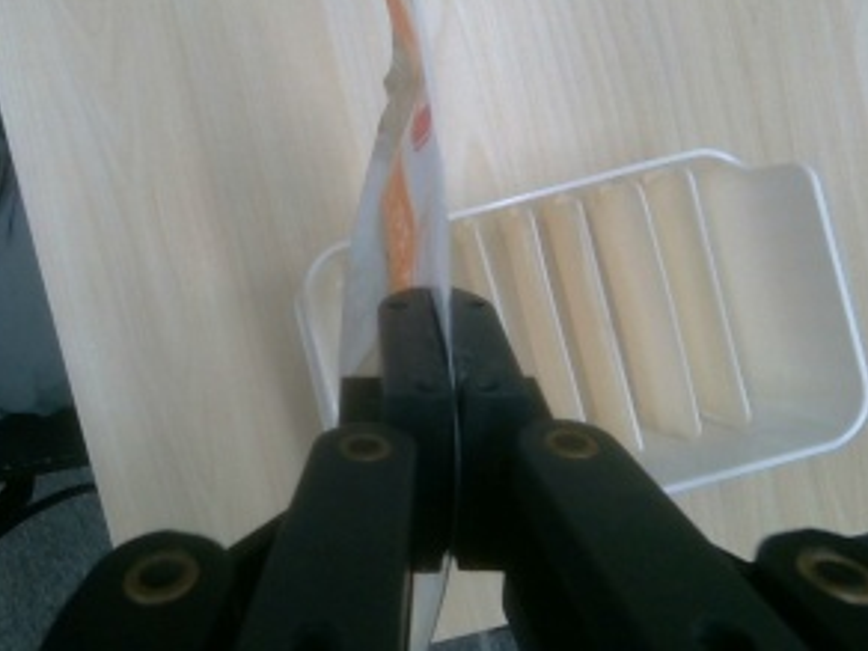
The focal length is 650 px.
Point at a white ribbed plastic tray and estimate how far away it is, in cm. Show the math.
Position in the image: (652, 269)
Edge pixels: (621, 171), (701, 482)
Apparent size = √((701 - 621)² + (482 - 171)²) = 321 px
True size ≈ 14.9 cm
Distance = focal length × true size / apparent size = 650 × 14.9 / 321 = 30.2 cm
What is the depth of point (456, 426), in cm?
8.1
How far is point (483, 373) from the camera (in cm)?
8.6
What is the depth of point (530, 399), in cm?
8.1
